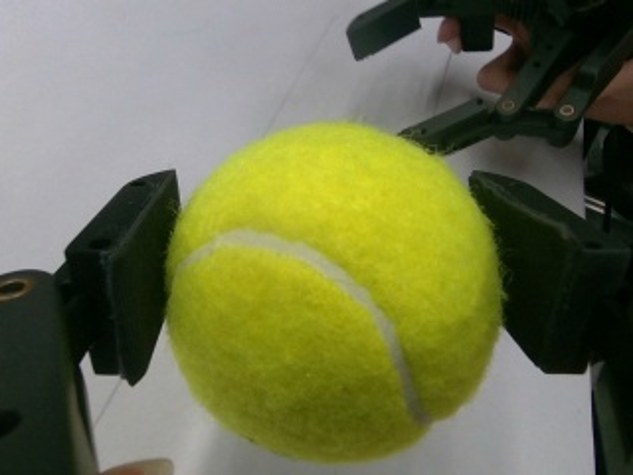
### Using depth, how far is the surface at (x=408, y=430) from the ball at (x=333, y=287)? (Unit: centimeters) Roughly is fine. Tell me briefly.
About 3 cm apart.

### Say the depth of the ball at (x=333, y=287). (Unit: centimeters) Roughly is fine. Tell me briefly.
Roughly 7 cm.

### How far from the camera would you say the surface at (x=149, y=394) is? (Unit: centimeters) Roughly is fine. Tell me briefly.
About 16 cm from the camera.

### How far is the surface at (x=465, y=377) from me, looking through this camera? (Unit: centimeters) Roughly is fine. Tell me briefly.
Looks like 8 cm.

